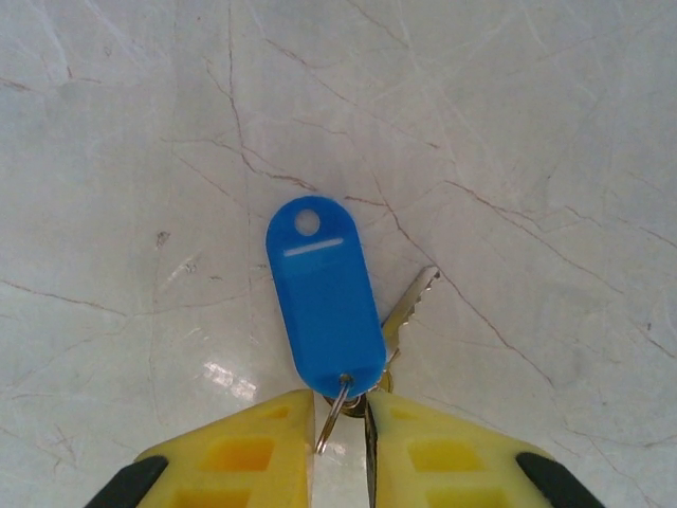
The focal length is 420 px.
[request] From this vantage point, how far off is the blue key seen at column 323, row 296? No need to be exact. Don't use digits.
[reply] Nine centimetres
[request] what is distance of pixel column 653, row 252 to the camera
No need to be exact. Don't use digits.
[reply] Ten centimetres
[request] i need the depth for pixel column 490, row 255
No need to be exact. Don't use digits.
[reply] Ten centimetres
